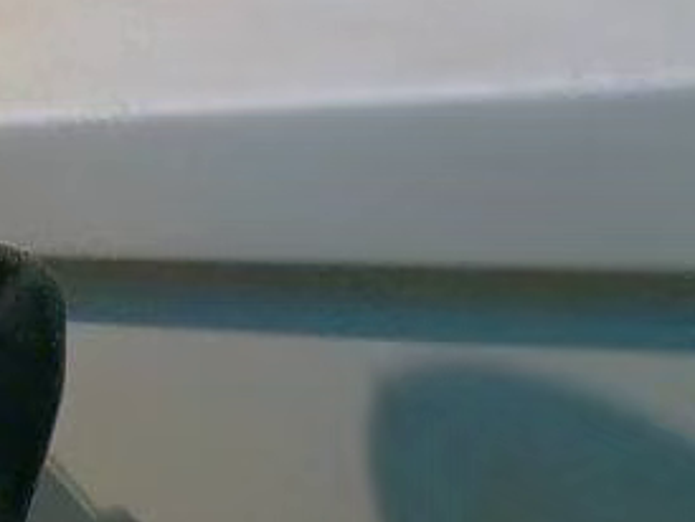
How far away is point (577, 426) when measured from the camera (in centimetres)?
20.5

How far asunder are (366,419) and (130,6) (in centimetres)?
10.7

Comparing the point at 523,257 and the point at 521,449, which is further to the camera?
the point at 521,449

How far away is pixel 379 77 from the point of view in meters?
0.171

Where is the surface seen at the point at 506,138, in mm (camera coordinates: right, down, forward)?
(25, -20, 162)

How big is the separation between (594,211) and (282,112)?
0.055 metres

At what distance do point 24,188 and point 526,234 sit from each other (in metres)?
0.106

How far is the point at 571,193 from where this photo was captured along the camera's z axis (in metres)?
0.163

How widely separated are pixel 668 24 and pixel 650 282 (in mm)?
42

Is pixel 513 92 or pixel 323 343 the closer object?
pixel 513 92

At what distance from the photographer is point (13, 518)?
8.7 cm

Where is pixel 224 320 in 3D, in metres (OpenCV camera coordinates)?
(-0.027, 0.012, 0.220)

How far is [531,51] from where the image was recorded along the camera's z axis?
0.532ft

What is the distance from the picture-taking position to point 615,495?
215mm

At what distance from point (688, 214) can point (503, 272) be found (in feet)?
0.116

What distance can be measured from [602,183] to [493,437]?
7.5 cm

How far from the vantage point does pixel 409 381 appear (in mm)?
213

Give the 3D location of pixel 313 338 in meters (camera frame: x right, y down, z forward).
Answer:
(-0.008, 0.016, 0.214)

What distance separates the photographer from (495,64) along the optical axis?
0.534ft

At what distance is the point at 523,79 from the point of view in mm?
158
